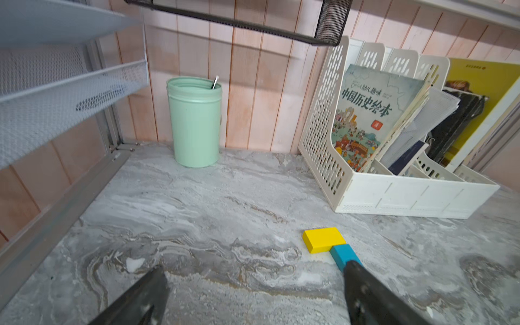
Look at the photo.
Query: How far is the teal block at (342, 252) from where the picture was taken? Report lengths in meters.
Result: 0.268 meters
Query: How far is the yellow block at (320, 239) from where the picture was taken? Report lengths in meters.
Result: 0.280 meters
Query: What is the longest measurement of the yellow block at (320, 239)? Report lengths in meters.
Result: 0.063 meters
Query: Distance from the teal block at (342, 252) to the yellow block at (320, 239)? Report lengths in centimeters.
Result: 3.3 centimeters
